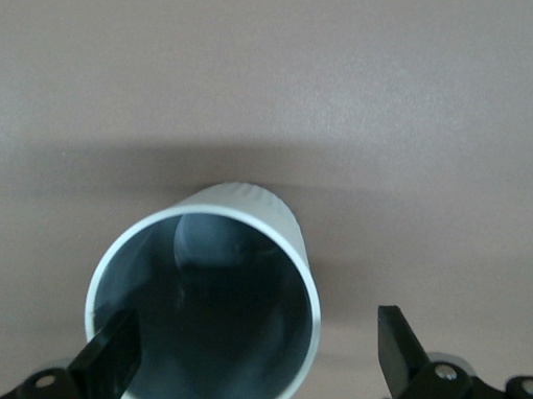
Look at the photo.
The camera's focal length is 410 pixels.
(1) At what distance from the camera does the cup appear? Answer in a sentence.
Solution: It's 220mm away.
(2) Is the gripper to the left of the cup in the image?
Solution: No
